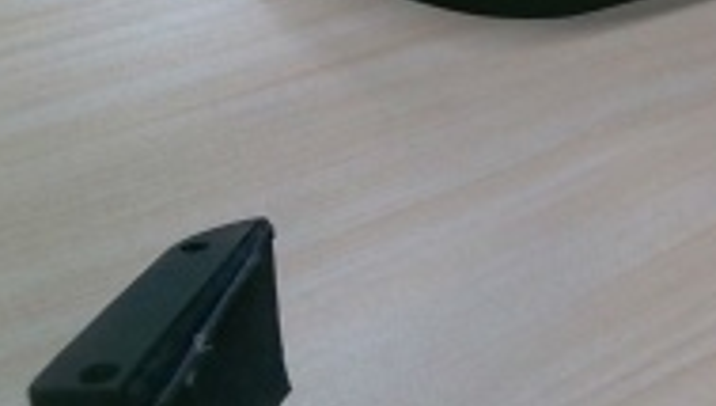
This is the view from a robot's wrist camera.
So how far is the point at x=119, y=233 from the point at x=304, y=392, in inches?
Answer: 2.0 inches
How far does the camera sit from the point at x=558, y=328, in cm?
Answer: 17.7 centimetres
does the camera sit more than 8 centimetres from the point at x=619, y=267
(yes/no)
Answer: yes
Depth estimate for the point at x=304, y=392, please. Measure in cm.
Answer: 16.2 centimetres
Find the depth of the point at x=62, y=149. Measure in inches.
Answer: 7.4 inches
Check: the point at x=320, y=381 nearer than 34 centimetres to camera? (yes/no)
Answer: yes
